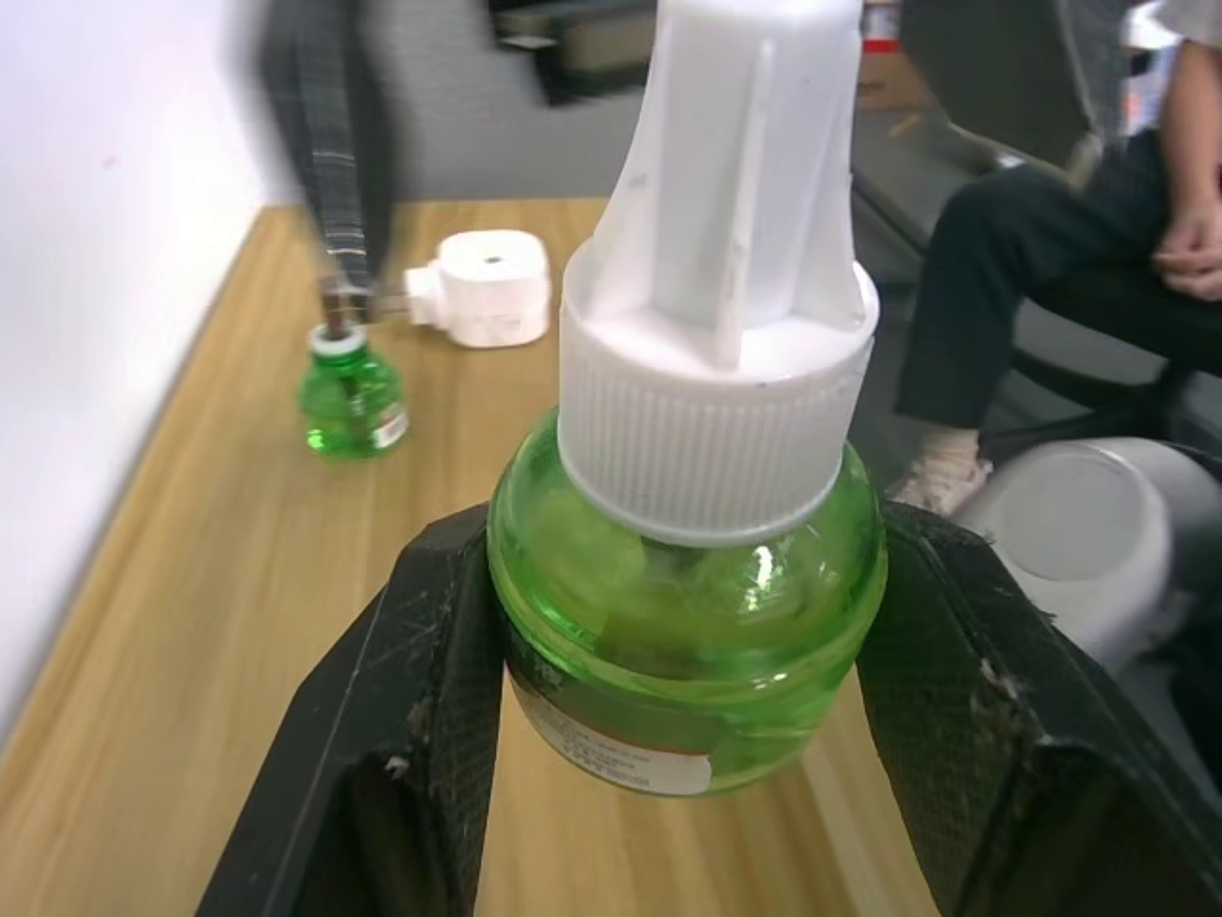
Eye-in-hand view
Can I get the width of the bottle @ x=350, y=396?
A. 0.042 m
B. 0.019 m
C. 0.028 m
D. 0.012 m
A. 0.042 m
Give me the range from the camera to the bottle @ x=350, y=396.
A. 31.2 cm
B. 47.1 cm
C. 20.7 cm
A. 31.2 cm
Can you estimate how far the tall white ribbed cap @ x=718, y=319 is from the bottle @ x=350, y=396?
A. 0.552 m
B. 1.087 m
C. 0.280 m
C. 0.280 m
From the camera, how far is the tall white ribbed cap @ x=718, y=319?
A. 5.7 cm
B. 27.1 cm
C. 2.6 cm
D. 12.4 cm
A. 5.7 cm
